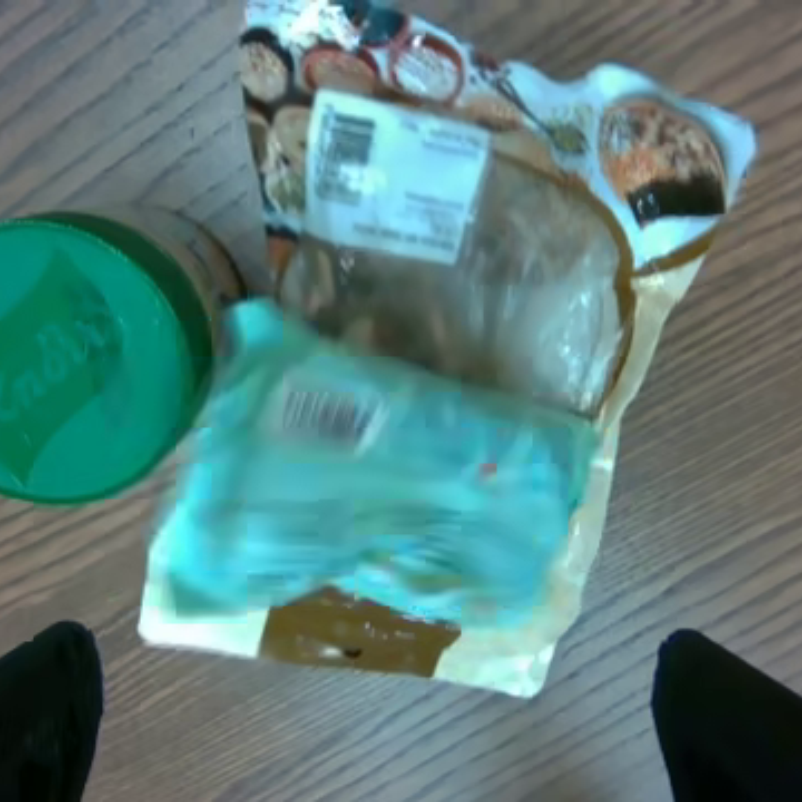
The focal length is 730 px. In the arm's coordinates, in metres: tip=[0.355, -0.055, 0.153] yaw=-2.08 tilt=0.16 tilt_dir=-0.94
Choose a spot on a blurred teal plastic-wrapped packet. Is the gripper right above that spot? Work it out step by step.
Blurred teal plastic-wrapped packet: at (390, 482)
Spot straight below the gripper: (360, 430)
Gap right in the picture ≈ 0.008 m
Gap up in the picture ≈ -0.014 m
Picture right, in the arm's axes = (cos(yaw), sin(yaw)) = (cos(-2.08), sin(-2.08)) = (-0.487, -0.873)
Picture up, in the arm's axes = (-sin(yaw), cos(yaw)) = (0.873, -0.487)
Move = gap right × picture right + gap up × picture up = 0.008 × (-0.487, -0.873) + (-0.014) × (0.873, -0.487) = (-0.016, 0.000) m
New position = tip + move = (0.355, -0.055) + (-0.016, 0.000) = (0.339, -0.055) m
Distance to move = √((-0.016)² + 0.000²) = 0.016 m
Lined up (within 0.02 m)? 0.016 < 0.02, so yes
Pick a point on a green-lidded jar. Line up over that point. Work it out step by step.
Green-lidded jar: at (52, 353)
Spot straight below the gripper: (360, 430)
Gap right in the picture ≈ -0.067 m
Gap up in the picture ≈ 0.024 m
Picture right, in the arm's axes = (cos(yaw), sin(yaw)) = (cos(-2.08), sin(-2.08)) = (-0.487, -0.873)
Picture up, in the arm's axes = (-sin(yaw), cos(yaw)) = (0.873, -0.487)
Move = gap right × picture right + gap up × picture up = -0.067 × (-0.487, -0.873) + 0.024 × (0.873, -0.487) = (0.054, 0.047) m
New position = tip + move = (0.355, -0.055) + (0.054, 0.047) = (0.409, -0.008) m
Distance to move = √(0.054² + 0.047²) = 0.072 m
Already lined up (within 0.02 m)? 0.072 ≥ 0.02, so no
